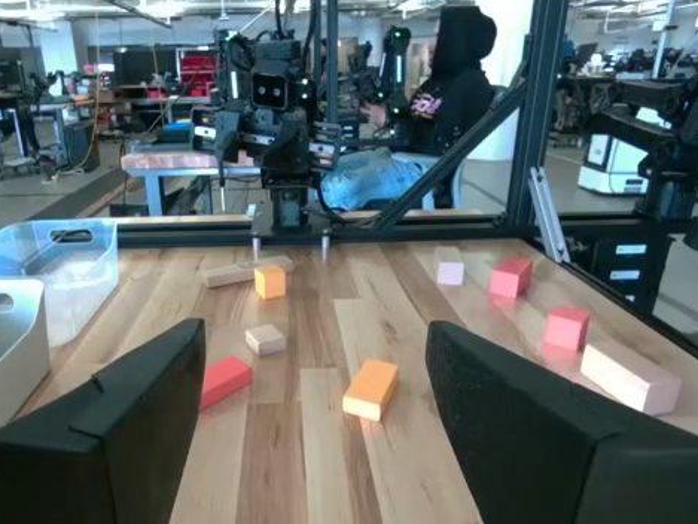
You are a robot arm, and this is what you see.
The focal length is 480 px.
<question>Ignore everything else; how wide is the orange block at (372, 387) in mm?</question>
<answer>30 millimetres</answer>
<question>Hey, which is nearer the camera, the orange block at (372, 387) or the red block at (567, 320)?</question>
<answer>the orange block</answer>
